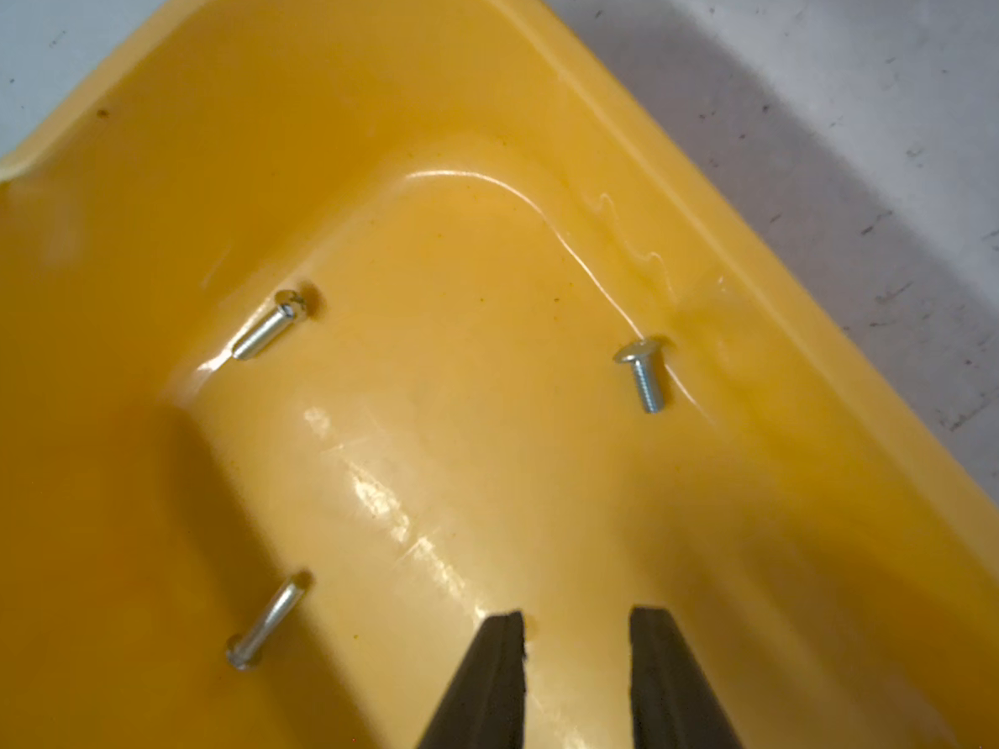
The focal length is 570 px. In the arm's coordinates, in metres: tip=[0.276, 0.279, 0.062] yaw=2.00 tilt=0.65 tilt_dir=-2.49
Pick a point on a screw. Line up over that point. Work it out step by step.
Screw: pixel (639, 350)
Spot straight below the gripper: (604, 576)
Gap right in the picture ≈ 0.009 m
Gap up in the picture ≈ 0.052 m
Picture right, in the arm's axes = (cos(yaw), sin(yaw)) = (cos(2.00), sin(2.00)) = (-0.416, 0.909)
Picture up, in the arm's axes = (-sin(yaw), cos(yaw)) = (-0.909, -0.416)
Move = gap right × picture right + gap up × picture up = 0.009 × (-0.416, 0.909) + 0.052 × (-0.909, -0.416) = (-0.051, -0.013) m
Goal = tip + move = (0.276, 0.279) + (-0.051, -0.013) = (0.225, 0.266) m
Length of the move = √((-0.051)² + (-0.013)²) = 0.053 m
Already lined up (within 0.02 m)? 0.053 ≥ 0.02, so no
